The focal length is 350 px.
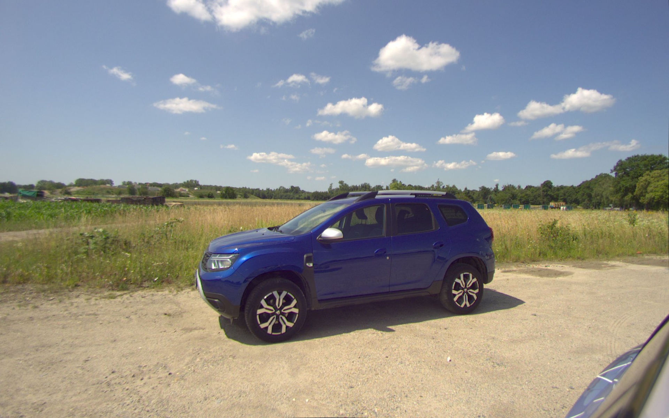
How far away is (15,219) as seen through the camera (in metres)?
15.6

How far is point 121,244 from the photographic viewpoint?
25.1 ft

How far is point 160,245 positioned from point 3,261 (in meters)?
2.82

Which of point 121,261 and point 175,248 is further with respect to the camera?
point 175,248

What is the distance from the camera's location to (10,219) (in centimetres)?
1587

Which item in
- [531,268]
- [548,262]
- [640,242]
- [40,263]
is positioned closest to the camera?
[40,263]

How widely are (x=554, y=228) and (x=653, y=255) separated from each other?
297 cm

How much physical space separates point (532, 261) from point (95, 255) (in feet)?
33.8

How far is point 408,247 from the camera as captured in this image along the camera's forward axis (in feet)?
14.7

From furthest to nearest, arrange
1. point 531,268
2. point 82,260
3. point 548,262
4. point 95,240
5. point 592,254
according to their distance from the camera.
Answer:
point 592,254 > point 548,262 > point 531,268 > point 95,240 > point 82,260

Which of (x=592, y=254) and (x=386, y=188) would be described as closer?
(x=386, y=188)

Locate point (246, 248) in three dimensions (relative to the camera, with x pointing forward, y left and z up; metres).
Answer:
(3.78, 0.91, -0.45)

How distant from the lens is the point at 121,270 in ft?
20.1

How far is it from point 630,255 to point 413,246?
1038cm

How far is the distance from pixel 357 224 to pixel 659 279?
6.67 meters

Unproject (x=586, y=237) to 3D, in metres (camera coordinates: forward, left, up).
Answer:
(12.32, -9.14, -1.11)

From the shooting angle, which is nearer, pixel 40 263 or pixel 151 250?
pixel 40 263

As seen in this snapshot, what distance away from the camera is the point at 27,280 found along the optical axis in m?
5.68

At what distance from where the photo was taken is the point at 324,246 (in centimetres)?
409

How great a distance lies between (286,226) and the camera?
15.8 ft

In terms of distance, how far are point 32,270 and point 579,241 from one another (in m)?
14.4

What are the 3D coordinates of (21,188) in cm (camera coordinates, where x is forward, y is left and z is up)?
(5367, 4788, 246)

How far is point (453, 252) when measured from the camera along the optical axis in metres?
4.69
